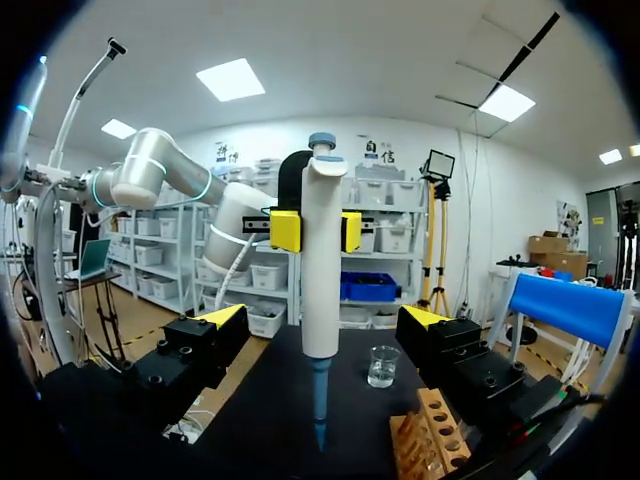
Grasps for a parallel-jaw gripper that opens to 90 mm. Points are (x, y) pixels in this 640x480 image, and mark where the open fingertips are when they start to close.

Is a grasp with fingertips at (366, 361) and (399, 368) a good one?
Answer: Yes

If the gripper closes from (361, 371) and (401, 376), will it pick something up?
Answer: No

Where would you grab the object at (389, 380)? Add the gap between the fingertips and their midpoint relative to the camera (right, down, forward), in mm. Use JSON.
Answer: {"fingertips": [[365, 361], [402, 365]], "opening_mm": 83, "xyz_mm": [128, 280, 378]}

